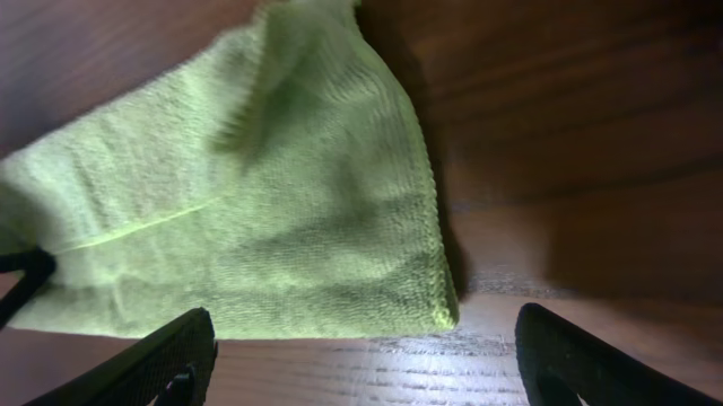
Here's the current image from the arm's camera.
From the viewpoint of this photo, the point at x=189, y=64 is 0.14 m away.
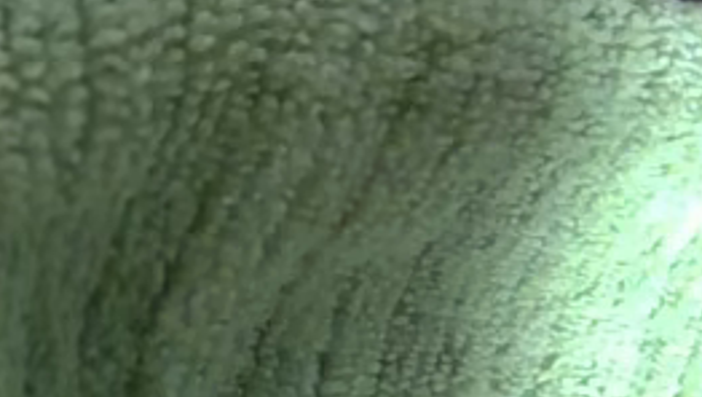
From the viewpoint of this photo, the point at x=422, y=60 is 0.09 m away.
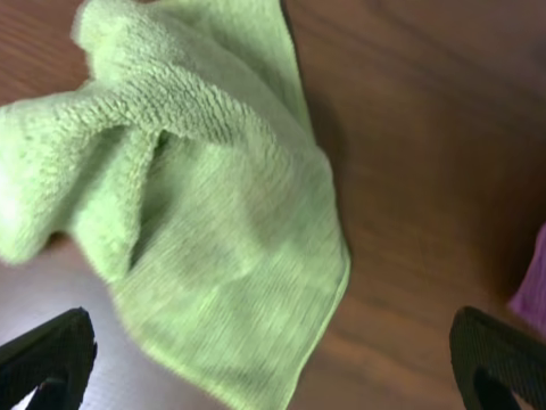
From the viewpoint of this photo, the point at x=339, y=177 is 0.24 m away.
